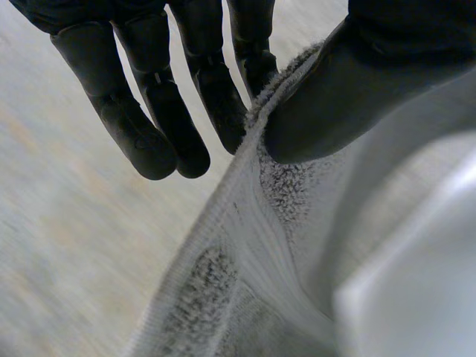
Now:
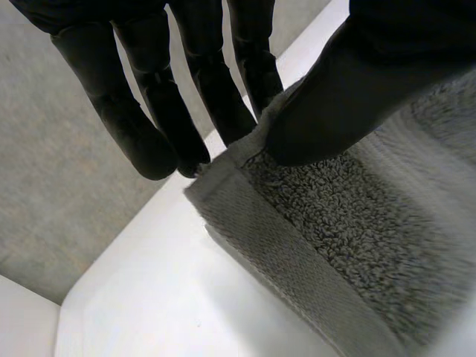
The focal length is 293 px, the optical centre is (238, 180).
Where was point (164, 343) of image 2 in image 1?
out of view
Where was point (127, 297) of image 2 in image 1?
out of view
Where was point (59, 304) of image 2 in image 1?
out of view
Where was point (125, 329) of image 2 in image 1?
out of view
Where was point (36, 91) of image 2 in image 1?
[160, 222]
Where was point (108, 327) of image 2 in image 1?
out of view
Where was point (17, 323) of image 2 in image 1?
out of view
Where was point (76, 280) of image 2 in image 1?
out of view
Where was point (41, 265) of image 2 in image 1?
out of view
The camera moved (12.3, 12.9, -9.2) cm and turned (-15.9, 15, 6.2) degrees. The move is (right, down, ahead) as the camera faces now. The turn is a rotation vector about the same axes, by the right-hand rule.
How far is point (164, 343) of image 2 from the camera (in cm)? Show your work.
Match in image 1: out of view, so can't triangulate
Depth ≈ 32.2 cm
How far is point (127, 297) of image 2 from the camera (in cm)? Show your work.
Match in image 1: out of view, so can't triangulate
Depth ≈ 44.1 cm
